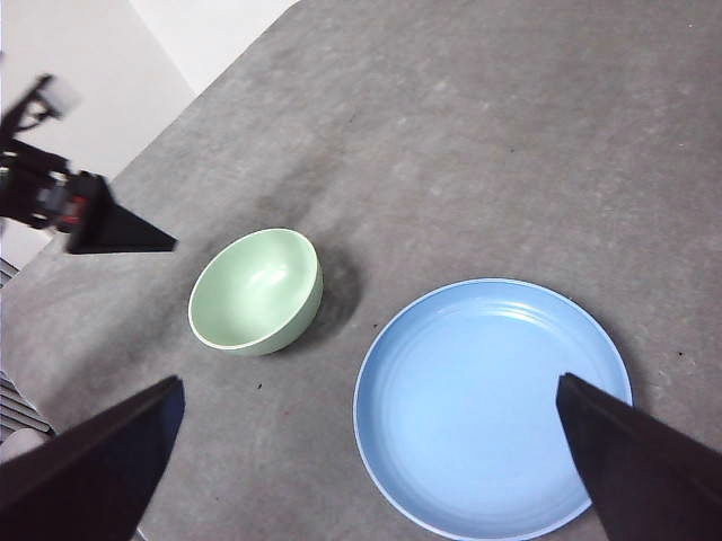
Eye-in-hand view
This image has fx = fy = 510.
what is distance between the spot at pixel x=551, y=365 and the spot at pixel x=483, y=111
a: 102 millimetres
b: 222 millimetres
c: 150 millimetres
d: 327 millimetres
d: 327 millimetres

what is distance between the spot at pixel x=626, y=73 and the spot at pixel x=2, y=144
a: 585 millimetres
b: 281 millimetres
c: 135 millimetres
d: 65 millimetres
a: 585 millimetres

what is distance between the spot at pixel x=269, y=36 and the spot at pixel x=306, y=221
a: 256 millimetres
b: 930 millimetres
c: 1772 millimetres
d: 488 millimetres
d: 488 millimetres

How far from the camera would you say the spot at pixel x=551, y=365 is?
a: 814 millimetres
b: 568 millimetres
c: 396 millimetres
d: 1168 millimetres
c: 396 millimetres

